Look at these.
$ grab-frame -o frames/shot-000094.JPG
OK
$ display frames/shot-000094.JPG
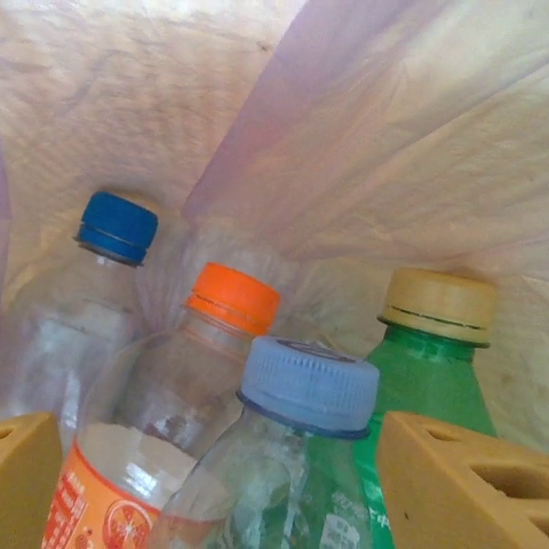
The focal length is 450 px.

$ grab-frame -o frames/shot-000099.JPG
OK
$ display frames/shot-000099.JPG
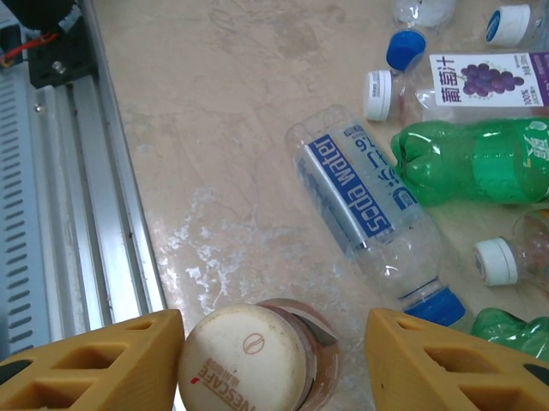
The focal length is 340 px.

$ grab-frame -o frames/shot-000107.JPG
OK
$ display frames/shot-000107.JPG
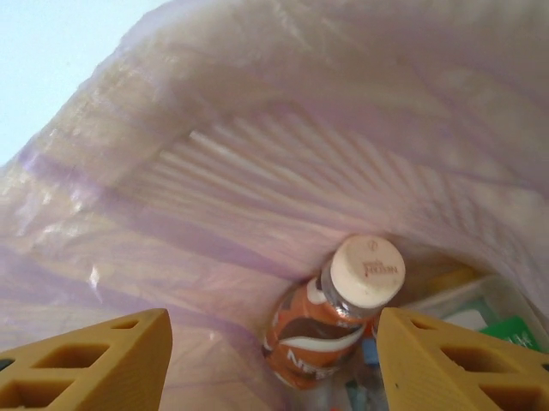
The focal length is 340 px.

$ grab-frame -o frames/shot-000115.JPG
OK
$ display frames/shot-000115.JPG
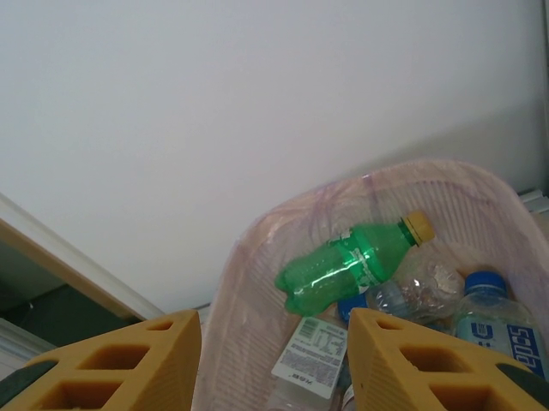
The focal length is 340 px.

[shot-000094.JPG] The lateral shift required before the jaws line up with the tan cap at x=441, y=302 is 6.4 cm right.
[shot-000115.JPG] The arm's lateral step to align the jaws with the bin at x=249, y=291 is 2.6 cm left.
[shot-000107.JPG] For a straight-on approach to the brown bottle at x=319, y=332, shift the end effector 2.5 cm right and 7.7 cm down.
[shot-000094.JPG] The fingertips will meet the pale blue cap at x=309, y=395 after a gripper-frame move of 2.0 cm right, 0.4 cm up and 0.8 cm forward.
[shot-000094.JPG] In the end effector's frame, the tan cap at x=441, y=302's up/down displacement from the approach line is 0.6 cm up.
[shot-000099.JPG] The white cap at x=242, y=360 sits 1.5 cm from the gripper's fingertips.
